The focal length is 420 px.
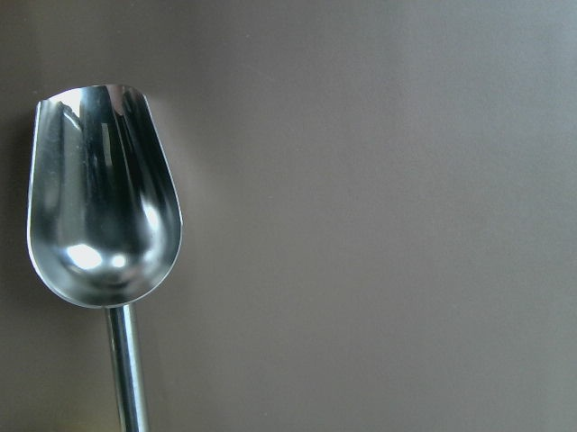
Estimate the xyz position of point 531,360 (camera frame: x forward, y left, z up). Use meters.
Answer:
(0.350, -0.204, -0.123)

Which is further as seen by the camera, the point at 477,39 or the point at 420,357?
the point at 420,357

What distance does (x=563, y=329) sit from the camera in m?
0.347

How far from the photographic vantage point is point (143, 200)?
279 mm

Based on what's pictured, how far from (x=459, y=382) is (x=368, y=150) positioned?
0.688 ft

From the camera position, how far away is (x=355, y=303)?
1.079 ft

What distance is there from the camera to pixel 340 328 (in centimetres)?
33.1

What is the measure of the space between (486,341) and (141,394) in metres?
0.269

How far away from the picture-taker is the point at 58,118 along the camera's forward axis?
27.1cm

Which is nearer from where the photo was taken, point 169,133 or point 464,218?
point 169,133

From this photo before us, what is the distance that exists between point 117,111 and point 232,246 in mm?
122

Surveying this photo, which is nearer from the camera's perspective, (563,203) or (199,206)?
(199,206)

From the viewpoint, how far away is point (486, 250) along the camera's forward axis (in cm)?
32.9

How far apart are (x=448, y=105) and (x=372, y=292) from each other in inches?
5.99

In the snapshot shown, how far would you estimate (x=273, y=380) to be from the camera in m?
0.335

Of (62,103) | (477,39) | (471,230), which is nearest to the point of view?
(62,103)

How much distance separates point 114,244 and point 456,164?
254mm

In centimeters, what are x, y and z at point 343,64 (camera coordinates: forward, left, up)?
(29.7, -3.9, 10.7)

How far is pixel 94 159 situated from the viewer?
0.278 metres

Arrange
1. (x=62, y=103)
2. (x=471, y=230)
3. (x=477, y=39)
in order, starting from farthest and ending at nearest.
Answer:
(x=471, y=230)
(x=477, y=39)
(x=62, y=103)

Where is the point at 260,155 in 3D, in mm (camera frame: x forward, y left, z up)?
(303, 22, 43)

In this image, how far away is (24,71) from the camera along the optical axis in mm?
281

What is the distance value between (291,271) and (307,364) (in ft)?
0.259
